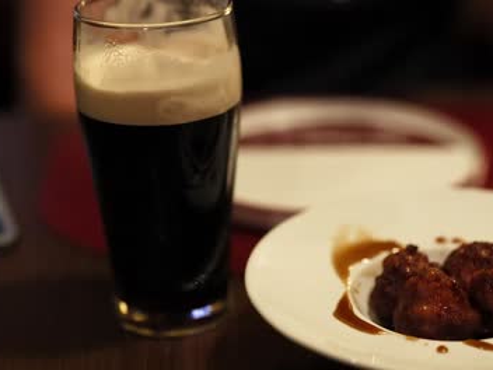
Find the depth of the spot at pixel column 184, row 219. [mm] Just the number.
=> 671
Estimate the distance that separates the dark beer at column 165, row 208 and the fried meatball at column 434, row 309. [mm] Just the number.
=> 146
camera to the dark beer at column 165, row 208 distance pls
[mm] Just the number.
=> 665
What depth does the camera see the fried meatball at column 434, row 309 at? [mm] Just the number.
=> 617
Looking from the camera, how much further away is the spot at pixel column 35, row 171 than the spot at pixel column 390, row 269? [mm] Just the number.
=> 233
farther from camera: the spot at pixel column 100, row 160 or the white ceramic plate at column 343, row 152?
=> white ceramic plate at column 343, row 152
